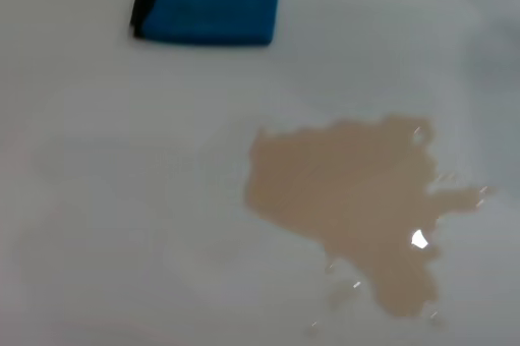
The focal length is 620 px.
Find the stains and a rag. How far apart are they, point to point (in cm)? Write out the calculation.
Stains: pixel (347, 197), depth ≈ 40.7 cm
Rag: pixel (210, 0), depth ≈ 51.3 cm
Difference across the image ≈ 18.5 cm
Depth difference = 51.3 - 40.7 = 10.6 cm
Straight-line distance = √(difference across the image² + depth difference²) = √(18.5² + 10.6²) = 21.3 cm
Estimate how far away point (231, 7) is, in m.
0.507
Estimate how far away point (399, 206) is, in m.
0.401
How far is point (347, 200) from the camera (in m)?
0.406
